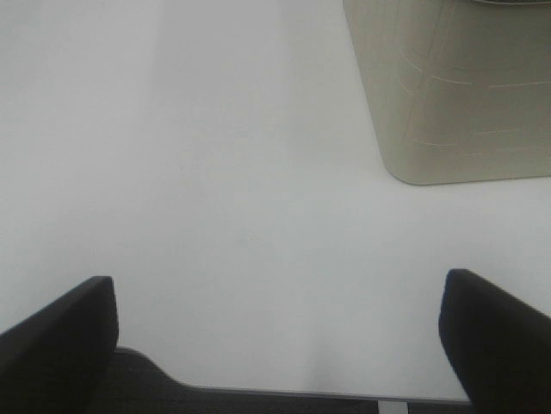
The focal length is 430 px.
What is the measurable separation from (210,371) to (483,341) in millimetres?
252

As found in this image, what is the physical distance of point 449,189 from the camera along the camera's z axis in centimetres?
39.4

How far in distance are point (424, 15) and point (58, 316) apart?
256 mm

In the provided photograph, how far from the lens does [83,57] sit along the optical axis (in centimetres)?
50.1

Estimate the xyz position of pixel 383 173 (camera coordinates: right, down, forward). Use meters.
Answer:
(0.101, -0.017, 0.405)

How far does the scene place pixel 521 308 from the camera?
9.5 centimetres

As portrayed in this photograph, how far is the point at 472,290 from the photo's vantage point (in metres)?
0.104

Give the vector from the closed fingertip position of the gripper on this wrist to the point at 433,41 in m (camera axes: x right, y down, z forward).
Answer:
(0.097, -0.124, 0.147)

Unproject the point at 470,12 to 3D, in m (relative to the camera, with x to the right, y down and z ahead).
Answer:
(0.107, -0.099, 0.240)

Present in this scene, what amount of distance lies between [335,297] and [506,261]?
14.4 cm

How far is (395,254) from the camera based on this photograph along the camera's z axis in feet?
1.180

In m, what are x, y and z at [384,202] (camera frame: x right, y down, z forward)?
(0.098, 0.009, 0.388)

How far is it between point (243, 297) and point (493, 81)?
0.235 meters

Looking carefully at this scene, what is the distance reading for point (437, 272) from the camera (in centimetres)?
35.0

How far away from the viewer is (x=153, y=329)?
1.083ft

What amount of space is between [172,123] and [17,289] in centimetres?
20.3

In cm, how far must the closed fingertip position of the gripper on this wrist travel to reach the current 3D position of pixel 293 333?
21.9

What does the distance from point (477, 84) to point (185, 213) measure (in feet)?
0.826

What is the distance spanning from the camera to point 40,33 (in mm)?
525

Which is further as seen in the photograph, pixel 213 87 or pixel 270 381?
pixel 213 87

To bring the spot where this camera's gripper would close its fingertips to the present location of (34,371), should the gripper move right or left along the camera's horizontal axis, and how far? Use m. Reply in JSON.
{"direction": "left", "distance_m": 0.045}

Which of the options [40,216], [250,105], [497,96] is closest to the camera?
[497,96]

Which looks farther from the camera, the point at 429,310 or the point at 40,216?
the point at 40,216

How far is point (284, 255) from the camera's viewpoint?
1.184 ft

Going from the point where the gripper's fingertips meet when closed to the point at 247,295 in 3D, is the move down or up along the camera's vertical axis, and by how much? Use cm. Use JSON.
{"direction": "down", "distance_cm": 5.1}

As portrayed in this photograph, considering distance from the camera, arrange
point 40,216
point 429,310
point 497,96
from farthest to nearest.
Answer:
point 40,216 → point 429,310 → point 497,96

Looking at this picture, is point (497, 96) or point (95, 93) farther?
point (95, 93)
